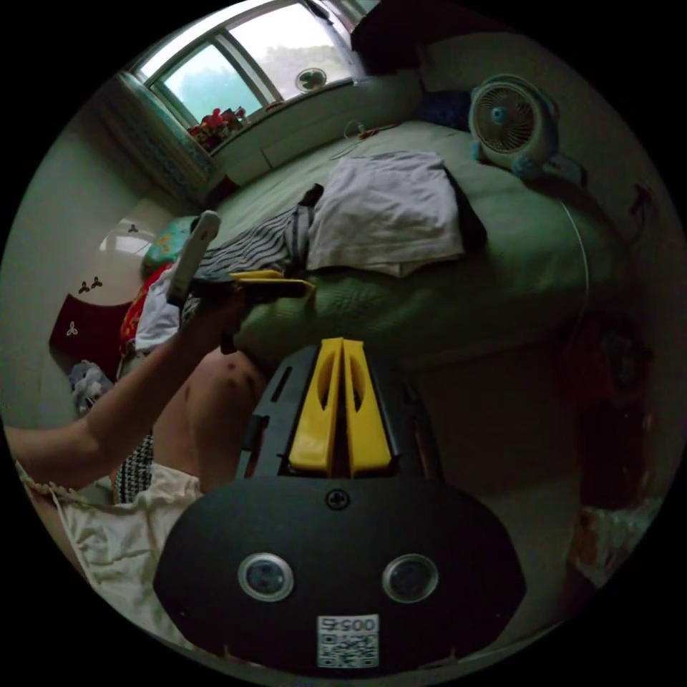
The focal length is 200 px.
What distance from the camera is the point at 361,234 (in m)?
0.34

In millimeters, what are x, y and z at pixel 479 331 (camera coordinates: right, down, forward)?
(246, -29, 322)

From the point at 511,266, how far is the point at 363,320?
296mm

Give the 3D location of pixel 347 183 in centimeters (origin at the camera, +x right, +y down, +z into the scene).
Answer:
(0.3, -36.8, 36.2)

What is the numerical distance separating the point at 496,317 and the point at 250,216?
3.457 ft

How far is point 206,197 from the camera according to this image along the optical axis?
4.790 ft

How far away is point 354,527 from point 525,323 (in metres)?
0.44

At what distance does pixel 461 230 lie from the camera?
26.2cm

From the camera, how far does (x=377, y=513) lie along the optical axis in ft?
0.14

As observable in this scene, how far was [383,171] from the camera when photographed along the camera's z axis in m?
0.36

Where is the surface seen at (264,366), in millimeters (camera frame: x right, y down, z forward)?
(-207, 48, 478)

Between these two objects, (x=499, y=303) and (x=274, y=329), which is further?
(x=274, y=329)

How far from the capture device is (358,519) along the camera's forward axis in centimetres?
4.0

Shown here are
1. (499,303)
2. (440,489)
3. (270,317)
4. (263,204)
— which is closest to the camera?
(440,489)

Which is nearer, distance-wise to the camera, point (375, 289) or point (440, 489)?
point (440, 489)

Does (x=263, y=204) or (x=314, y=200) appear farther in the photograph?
(x=263, y=204)

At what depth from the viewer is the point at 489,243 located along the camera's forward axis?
285 mm

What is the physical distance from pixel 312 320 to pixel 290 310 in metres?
0.06

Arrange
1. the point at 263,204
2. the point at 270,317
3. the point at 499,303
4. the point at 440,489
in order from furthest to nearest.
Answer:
1. the point at 263,204
2. the point at 270,317
3. the point at 499,303
4. the point at 440,489

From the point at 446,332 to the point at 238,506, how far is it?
1.220 feet

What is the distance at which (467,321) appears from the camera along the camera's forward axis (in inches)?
12.50

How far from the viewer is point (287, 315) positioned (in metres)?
0.41

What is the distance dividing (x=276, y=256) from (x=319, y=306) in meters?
0.20
